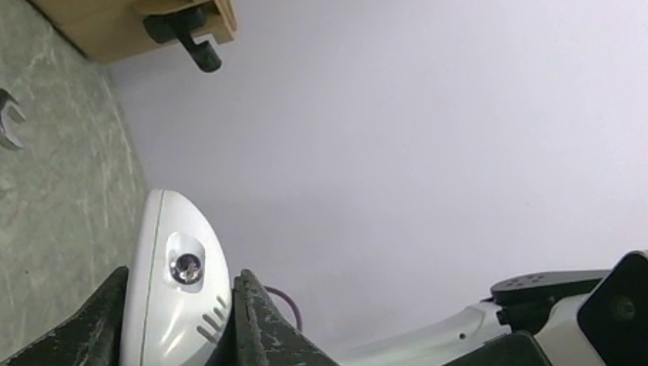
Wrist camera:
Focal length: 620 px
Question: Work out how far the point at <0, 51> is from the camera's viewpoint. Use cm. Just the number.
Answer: 48.4

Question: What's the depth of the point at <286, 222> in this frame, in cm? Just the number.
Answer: 82.4

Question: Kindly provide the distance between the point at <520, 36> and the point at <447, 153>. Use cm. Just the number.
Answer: 16.5

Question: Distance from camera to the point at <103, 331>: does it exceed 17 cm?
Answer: Nope

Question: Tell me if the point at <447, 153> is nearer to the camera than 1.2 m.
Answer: Yep

